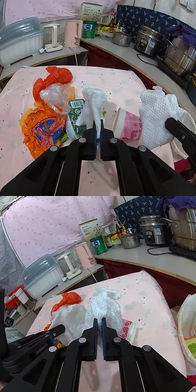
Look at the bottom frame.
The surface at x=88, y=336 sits 9 cm from the camera.
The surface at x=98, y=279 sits 83 cm from the camera.
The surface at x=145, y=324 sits 23 cm from the camera.
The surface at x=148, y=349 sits 6 cm from the camera.
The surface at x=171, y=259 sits 37 cm from the camera.
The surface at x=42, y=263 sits 73 cm from the camera.
